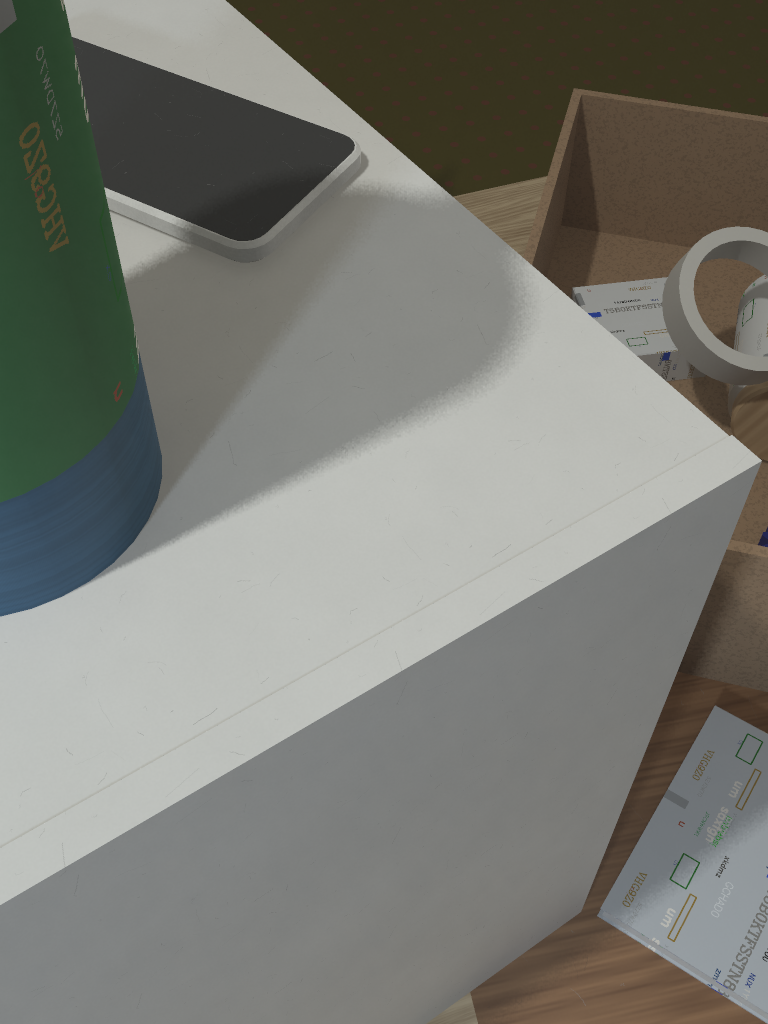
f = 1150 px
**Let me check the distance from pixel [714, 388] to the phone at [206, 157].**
approx. 52.3 cm

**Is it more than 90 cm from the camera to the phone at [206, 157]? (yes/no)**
no

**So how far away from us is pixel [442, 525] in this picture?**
approx. 29.9 cm

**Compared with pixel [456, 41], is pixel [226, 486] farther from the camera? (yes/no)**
no

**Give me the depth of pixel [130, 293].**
approx. 35.5 cm

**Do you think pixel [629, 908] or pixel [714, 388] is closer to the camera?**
pixel [629, 908]

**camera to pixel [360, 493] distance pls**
approx. 30.5 cm

